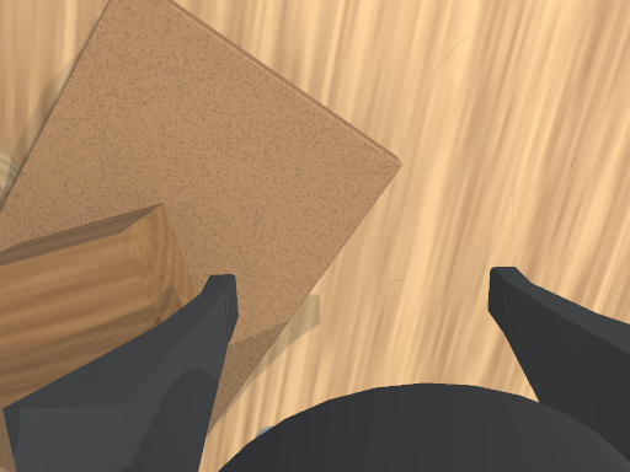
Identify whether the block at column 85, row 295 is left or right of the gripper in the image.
left
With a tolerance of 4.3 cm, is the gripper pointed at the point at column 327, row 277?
Yes.
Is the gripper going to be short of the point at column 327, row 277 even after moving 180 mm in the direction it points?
No.
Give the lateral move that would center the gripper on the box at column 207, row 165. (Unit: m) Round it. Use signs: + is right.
-0.05
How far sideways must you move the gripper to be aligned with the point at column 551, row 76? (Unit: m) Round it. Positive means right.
0.08
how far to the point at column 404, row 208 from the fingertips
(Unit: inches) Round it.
3
